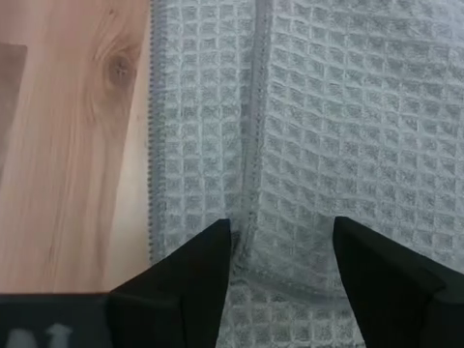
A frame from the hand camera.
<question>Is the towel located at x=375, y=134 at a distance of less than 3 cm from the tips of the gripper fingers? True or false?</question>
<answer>false</answer>
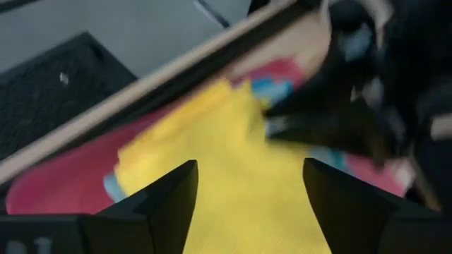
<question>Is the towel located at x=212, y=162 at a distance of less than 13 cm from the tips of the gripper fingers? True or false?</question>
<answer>true</answer>
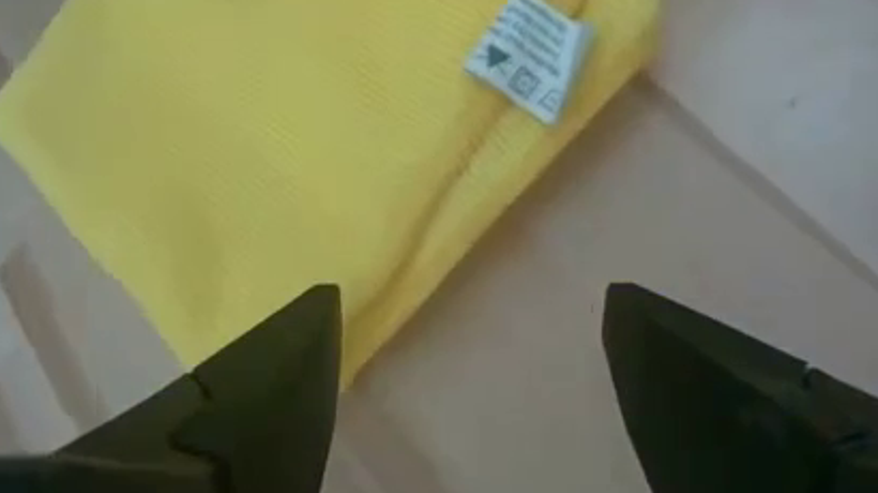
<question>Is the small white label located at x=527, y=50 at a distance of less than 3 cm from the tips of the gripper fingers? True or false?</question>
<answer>false</answer>
